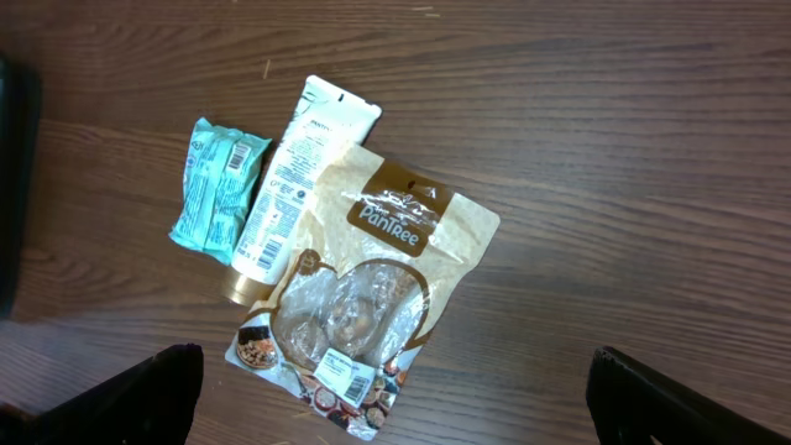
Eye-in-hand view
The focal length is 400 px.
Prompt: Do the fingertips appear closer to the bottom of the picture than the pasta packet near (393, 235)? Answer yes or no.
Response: Yes

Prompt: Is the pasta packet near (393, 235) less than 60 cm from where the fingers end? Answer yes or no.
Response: Yes

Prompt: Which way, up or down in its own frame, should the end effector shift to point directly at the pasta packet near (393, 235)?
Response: Down

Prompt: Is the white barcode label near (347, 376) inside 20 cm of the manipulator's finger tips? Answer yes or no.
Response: No

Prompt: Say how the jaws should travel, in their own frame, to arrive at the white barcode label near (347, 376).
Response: Left by 3.8 cm, then down by 19.0 cm, then forward by 18.2 cm

